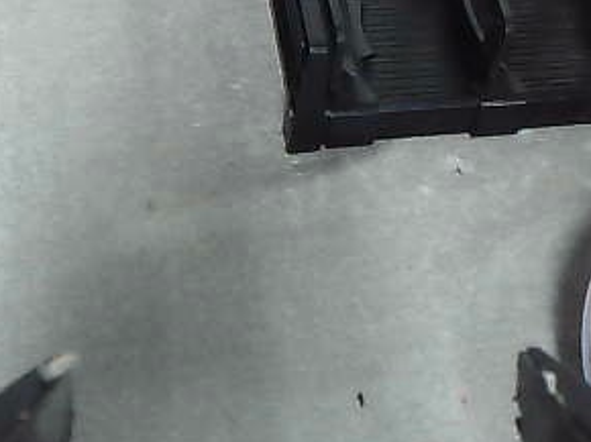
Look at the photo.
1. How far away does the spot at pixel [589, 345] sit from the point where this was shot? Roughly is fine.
15 inches
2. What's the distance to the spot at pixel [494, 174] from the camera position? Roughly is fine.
17 inches
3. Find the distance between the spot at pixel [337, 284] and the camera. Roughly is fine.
16 inches
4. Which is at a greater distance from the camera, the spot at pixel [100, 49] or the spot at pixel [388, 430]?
the spot at pixel [100, 49]
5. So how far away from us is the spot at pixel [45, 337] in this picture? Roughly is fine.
15 inches
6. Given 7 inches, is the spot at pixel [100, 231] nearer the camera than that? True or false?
false
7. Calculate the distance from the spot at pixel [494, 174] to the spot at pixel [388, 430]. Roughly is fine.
5 inches
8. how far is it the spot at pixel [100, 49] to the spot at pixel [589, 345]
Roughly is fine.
10 inches
